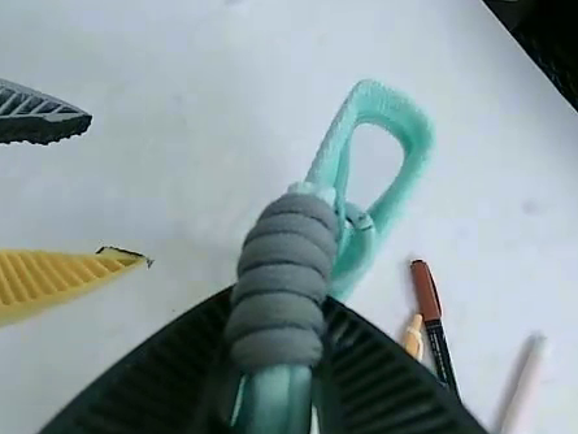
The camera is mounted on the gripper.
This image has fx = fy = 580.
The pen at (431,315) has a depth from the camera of 38 cm.
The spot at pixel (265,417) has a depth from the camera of 10 cm.
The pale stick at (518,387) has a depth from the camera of 39 cm.
